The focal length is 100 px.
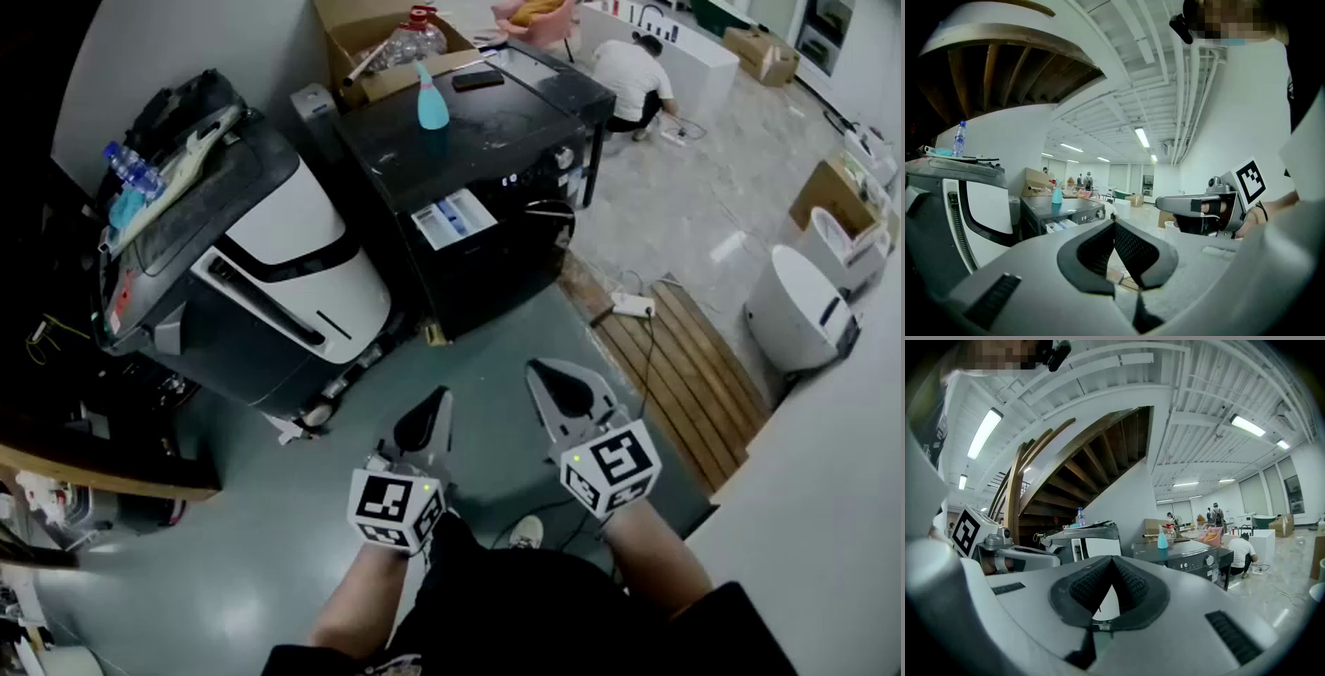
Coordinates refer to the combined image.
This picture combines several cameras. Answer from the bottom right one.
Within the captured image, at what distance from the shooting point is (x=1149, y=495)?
209.9 centimetres

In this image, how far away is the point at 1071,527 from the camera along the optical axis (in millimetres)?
1000

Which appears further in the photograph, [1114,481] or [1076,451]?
[1114,481]

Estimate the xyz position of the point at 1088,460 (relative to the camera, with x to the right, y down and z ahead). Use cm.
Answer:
(-36.1, -60.4, 122.1)

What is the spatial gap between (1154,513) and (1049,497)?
1956 millimetres

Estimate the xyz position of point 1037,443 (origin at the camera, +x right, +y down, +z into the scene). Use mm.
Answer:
(-1056, -860, 1000)

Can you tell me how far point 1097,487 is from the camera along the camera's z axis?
6.853ft

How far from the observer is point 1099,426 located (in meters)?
0.913

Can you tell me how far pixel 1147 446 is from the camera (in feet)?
5.761

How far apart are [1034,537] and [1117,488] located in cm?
184.4

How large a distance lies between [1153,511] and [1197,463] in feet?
7.961

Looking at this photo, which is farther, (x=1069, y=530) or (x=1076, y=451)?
(x=1076, y=451)

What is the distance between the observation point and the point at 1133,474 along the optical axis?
7.067ft

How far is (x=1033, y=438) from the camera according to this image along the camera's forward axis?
1021 millimetres

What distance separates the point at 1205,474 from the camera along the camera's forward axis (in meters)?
3.241

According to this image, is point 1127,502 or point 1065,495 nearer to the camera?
point 1065,495

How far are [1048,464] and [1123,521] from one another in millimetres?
1643
